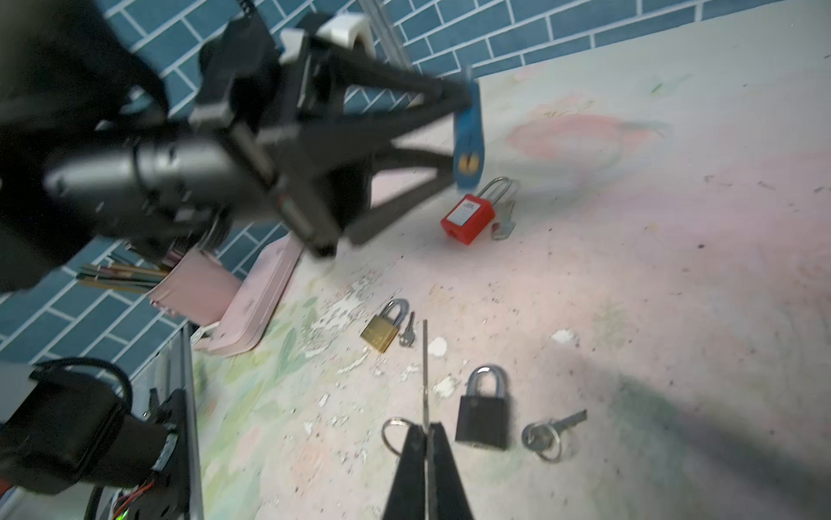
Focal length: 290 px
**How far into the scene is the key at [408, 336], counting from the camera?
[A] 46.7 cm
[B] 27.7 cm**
[B]

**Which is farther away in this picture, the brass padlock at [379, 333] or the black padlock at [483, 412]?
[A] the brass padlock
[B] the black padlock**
[A]

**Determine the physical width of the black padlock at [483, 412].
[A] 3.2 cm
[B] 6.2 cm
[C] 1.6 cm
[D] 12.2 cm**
[A]

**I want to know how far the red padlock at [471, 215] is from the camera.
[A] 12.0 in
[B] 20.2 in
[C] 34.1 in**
[A]

